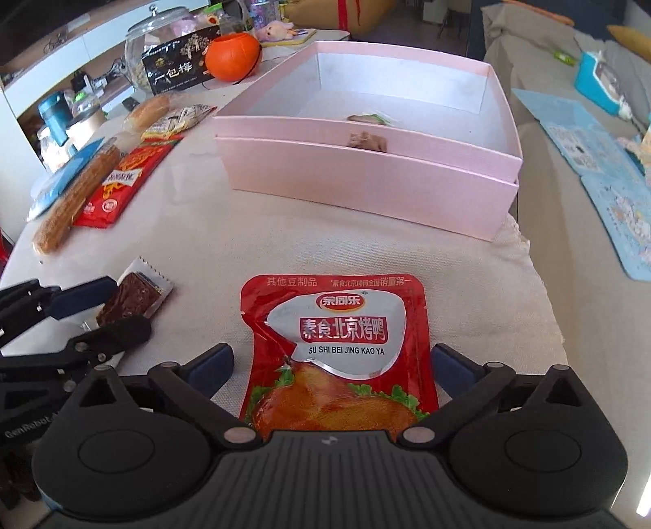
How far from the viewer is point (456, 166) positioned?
5.82 inches

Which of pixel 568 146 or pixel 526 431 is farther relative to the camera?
pixel 568 146

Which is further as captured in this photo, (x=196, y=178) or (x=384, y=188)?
(x=196, y=178)

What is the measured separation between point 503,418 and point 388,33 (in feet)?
10.572

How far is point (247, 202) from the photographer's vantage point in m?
0.214

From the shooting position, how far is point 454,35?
231.2cm

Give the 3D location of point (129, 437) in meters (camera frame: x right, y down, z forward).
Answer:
(-0.042, 0.034, 0.046)

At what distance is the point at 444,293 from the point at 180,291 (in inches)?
6.28

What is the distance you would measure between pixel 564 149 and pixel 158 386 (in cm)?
64.4

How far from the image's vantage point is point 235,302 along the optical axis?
0.557 ft

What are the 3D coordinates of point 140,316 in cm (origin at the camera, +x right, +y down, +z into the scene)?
(-11.1, 2.5, 15.2)

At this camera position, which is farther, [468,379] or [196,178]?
[196,178]

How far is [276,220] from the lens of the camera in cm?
20.2

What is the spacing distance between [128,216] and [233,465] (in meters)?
0.251

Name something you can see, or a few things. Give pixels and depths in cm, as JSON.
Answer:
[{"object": "small snack", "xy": [368, 140], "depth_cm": 15.5}, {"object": "red roast-duck pouch", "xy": [338, 350], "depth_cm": 11.5}]

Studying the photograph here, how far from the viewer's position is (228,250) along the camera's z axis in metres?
0.190

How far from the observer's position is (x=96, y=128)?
1.325ft

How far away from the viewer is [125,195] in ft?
0.747
